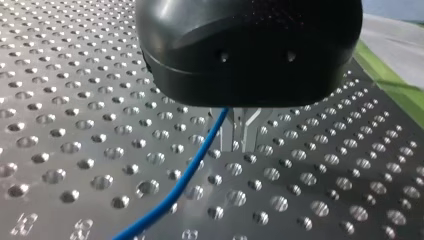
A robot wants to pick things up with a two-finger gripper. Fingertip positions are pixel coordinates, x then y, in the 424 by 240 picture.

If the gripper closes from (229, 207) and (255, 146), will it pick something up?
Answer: No

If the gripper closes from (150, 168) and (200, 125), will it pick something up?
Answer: No

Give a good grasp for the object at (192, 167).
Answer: [[152, 161], [245, 147]]

